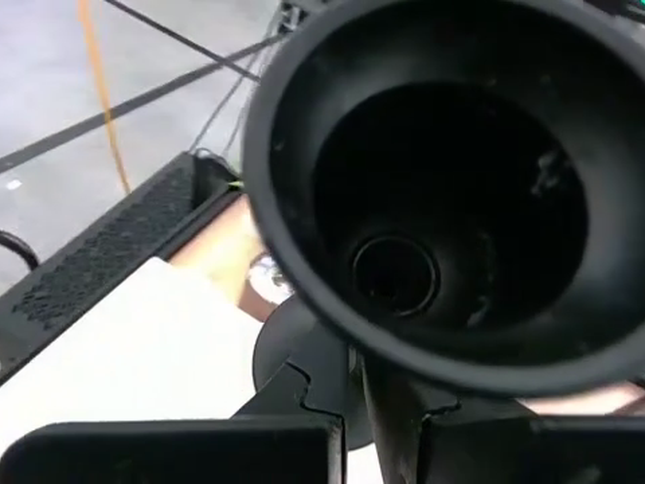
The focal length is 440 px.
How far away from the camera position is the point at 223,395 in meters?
0.296

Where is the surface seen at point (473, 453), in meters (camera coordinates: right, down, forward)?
(0.015, 0.021, 0.044)

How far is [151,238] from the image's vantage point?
0.883 m

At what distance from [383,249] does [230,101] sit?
2.475 meters

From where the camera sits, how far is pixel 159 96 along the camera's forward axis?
2.240 meters

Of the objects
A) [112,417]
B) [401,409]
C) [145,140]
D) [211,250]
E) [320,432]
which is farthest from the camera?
[145,140]

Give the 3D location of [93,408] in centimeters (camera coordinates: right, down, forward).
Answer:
(-14.4, 10.4, 26.4)

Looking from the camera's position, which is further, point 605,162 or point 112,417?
point 112,417

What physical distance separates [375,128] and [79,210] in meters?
1.760

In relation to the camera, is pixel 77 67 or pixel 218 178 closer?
pixel 218 178

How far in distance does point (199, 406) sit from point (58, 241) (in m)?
1.450

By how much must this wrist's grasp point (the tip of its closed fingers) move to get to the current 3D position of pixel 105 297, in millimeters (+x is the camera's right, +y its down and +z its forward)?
(-168, 21, 207)

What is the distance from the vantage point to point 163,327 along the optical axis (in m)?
0.315

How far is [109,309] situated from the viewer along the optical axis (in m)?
0.310

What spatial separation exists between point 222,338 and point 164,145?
6.095 feet

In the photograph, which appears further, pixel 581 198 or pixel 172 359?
pixel 172 359

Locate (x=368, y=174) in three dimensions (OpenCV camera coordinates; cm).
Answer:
(1.0, -1.5, 9.7)

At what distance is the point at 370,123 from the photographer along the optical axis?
84 millimetres

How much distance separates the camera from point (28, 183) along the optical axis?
1.598 m

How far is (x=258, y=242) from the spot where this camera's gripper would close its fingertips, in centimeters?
48.8

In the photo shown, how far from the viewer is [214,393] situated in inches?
11.62

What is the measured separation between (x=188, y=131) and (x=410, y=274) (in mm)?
2184

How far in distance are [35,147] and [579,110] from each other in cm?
208.9

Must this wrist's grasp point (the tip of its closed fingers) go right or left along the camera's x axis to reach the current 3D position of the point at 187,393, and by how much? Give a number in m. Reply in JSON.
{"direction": "left", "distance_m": 0.098}

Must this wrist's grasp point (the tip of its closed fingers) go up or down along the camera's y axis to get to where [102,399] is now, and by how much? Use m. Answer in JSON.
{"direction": "down", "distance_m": 0.080}

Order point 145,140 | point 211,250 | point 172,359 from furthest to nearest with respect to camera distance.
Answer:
point 145,140, point 211,250, point 172,359

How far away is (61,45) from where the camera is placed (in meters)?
2.268
